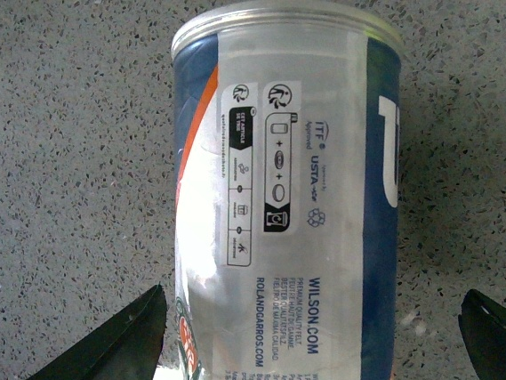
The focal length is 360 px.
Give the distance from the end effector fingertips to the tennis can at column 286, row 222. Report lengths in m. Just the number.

0.028

